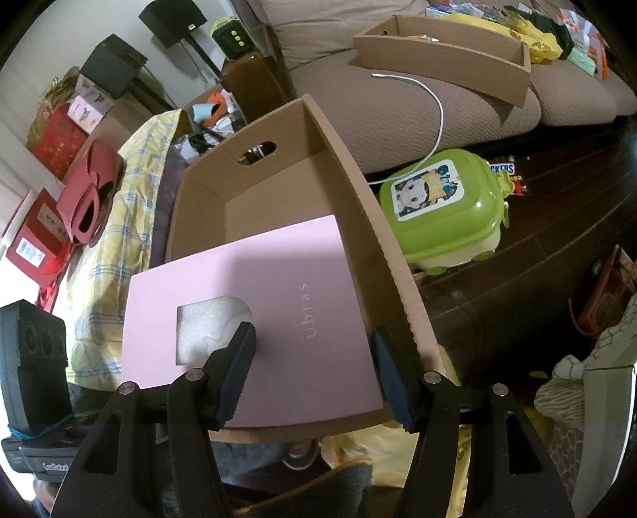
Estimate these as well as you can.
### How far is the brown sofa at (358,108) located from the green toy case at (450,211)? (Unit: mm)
Best guess: 251mm.

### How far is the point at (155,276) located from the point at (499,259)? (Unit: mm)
Best guess: 763mm.

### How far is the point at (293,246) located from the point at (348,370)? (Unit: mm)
Best guess: 77mm.

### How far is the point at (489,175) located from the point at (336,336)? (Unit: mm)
Best guess: 425mm.

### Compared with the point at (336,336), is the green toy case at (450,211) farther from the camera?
yes

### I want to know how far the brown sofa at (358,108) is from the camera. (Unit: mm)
Around 386mm.

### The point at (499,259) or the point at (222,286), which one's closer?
The point at (222,286) is in front.

